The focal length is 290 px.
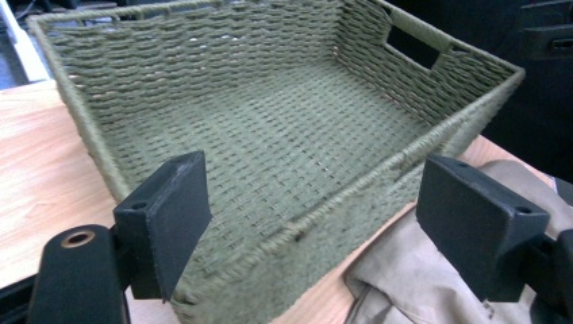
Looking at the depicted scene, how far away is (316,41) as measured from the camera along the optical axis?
44.5 centimetres

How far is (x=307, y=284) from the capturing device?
215 millimetres

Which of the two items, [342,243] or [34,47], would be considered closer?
[342,243]

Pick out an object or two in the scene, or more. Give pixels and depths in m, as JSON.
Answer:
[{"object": "cloth", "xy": [412, 284], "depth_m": 0.210}, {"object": "basket", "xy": [203, 61], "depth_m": 0.338}]

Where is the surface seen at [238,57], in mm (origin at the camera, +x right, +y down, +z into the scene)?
(-60, -132, 367)

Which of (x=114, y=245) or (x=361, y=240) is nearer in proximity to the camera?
(x=114, y=245)

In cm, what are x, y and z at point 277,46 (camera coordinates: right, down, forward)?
(-1.2, -15.9, 40.1)

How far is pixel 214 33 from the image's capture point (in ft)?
1.069

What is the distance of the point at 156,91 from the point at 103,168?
19.6 centimetres

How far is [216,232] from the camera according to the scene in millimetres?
253

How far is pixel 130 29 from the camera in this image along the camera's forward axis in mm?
268

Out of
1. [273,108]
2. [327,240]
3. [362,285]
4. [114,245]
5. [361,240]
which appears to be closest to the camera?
[114,245]

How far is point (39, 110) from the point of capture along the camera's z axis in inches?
12.65

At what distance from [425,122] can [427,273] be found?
25.1 cm

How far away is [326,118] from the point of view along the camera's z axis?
1.264 feet

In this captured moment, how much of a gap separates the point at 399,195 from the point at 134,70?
0.279 metres

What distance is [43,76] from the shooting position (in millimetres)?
1242

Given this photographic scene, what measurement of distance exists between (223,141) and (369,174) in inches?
8.02
